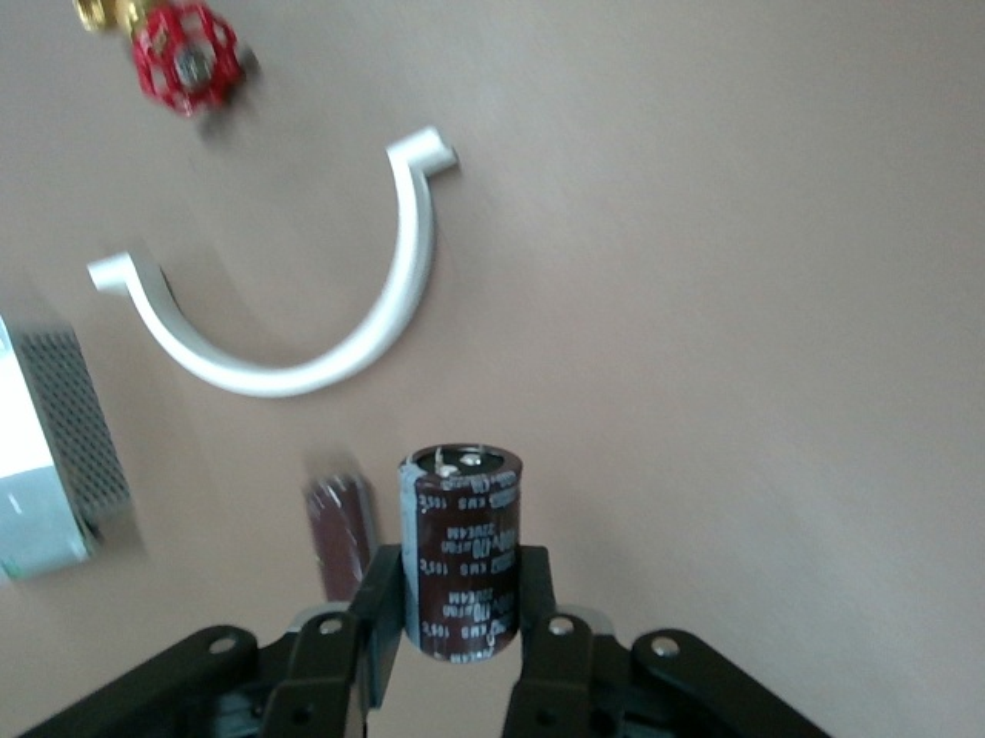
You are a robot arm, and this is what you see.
### Actual length of the capacitor at (x=459, y=488), please. Answer in centimeters. Round it. Tell me briefly.
Around 5 cm long.

### In this image, is the capacitor at (x=459, y=488) narrower than 4.5 cm?
yes

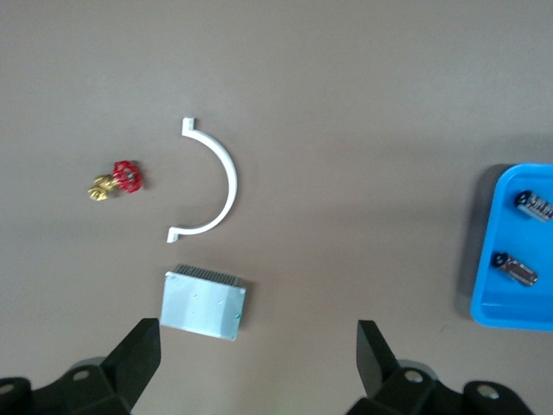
### In this image, is the silver box narrower than 32 cm?
yes

